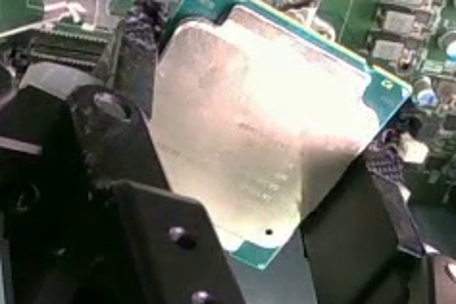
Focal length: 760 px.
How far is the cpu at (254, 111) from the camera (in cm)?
14.5
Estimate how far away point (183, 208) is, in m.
0.094
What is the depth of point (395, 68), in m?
0.268
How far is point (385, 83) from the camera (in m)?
0.141
